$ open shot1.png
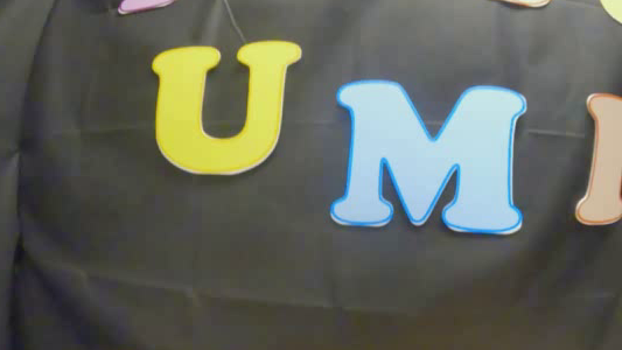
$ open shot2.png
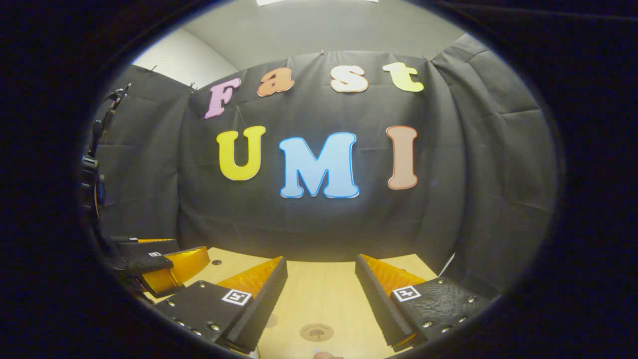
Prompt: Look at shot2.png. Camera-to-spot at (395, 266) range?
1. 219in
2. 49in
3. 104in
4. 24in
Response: 4

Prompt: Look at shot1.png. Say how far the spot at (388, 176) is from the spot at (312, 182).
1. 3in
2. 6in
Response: 2

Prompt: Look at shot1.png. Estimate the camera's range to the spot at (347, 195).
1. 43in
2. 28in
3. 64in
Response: 2

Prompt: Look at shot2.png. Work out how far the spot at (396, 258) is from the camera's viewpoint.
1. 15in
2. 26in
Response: 2

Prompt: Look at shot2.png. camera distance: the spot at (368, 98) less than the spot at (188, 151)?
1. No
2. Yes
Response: 2

